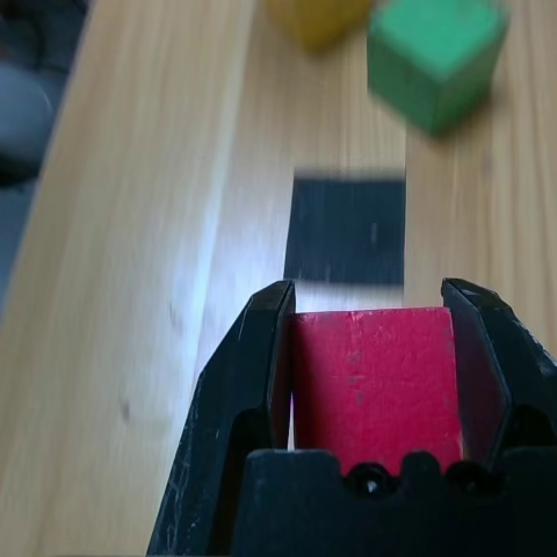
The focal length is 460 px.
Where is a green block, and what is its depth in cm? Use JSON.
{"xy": [434, 49], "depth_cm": 17.4}
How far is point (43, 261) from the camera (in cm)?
19.9
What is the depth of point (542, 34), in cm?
22.0
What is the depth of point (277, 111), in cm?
21.5
